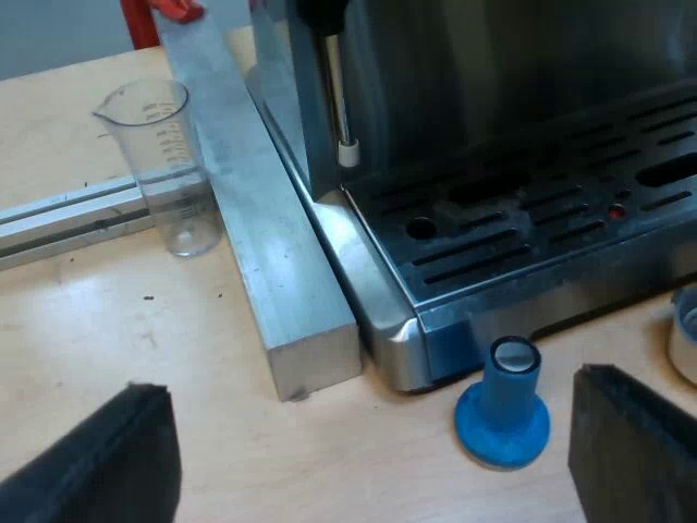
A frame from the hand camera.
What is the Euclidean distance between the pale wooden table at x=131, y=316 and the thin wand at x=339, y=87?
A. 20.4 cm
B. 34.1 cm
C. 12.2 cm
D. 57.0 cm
A

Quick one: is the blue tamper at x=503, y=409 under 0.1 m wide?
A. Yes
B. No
A

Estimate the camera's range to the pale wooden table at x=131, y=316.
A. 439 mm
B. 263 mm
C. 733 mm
A

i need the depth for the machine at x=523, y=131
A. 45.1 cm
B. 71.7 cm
A

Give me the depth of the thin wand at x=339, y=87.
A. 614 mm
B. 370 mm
B

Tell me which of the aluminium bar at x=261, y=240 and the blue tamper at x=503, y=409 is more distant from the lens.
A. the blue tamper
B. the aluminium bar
B

